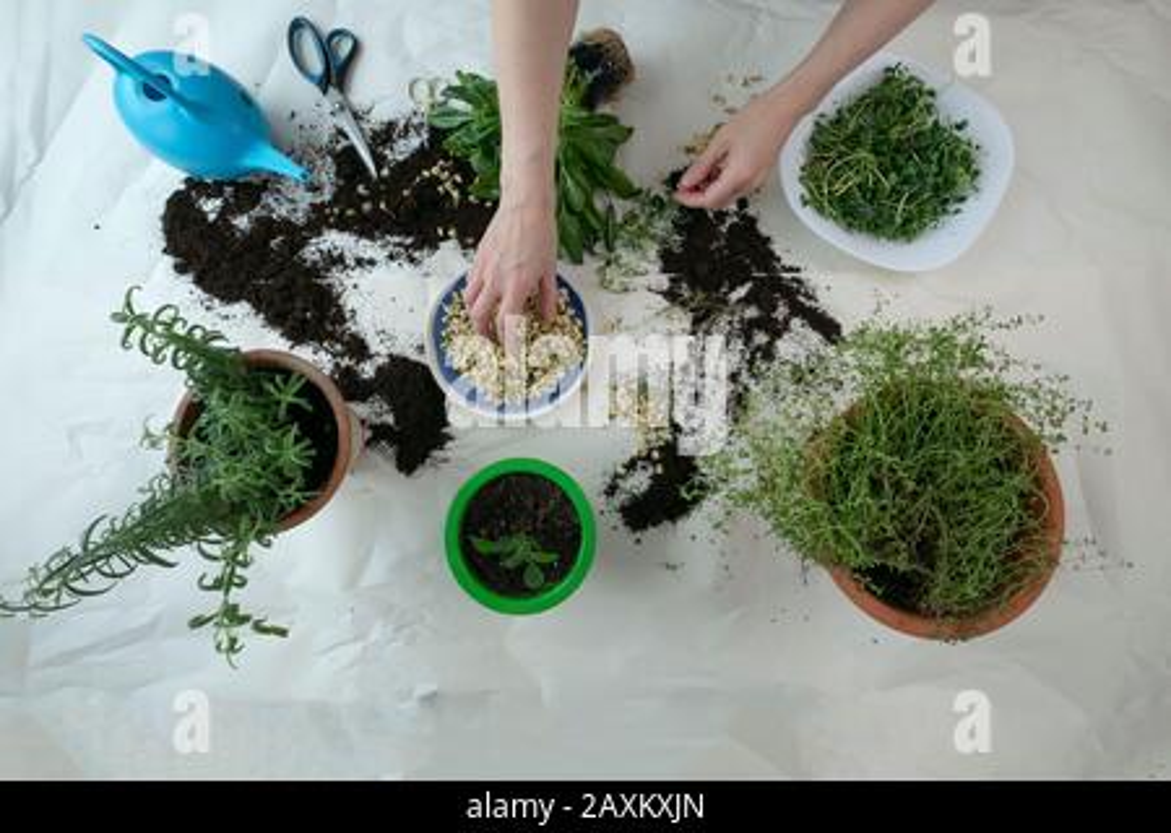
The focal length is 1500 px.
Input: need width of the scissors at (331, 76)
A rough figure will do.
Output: 6 cm
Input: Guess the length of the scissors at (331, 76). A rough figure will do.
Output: 18 cm
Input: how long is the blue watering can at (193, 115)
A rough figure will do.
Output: 26 cm
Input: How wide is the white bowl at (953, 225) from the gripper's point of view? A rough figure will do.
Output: 23 cm
